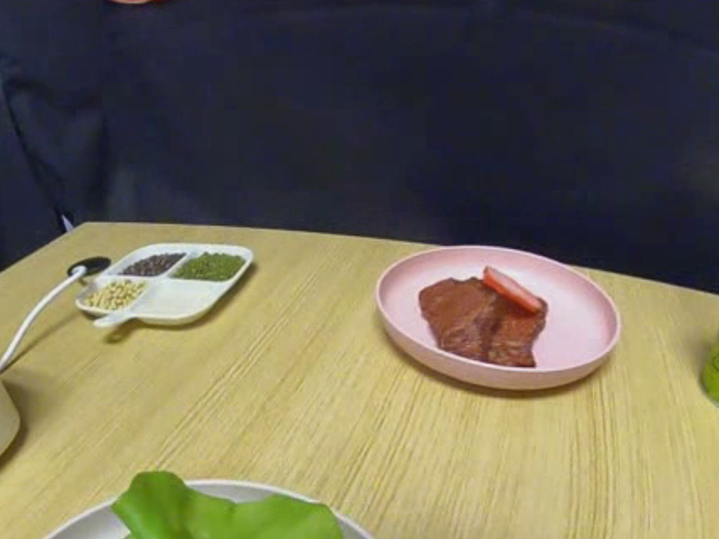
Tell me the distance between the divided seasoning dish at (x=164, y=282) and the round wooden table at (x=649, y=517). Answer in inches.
around 18.7 in
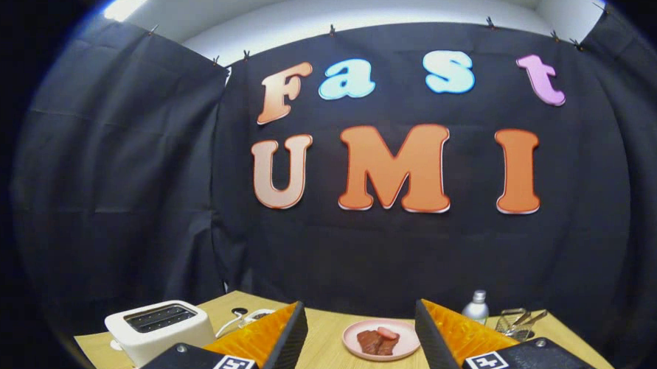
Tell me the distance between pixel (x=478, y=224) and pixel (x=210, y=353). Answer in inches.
around 29.5 in
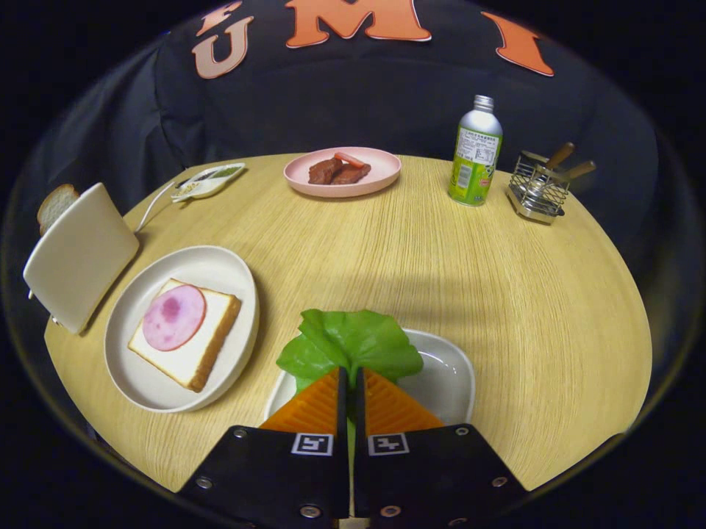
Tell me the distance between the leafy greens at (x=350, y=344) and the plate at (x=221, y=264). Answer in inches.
around 7.3 in
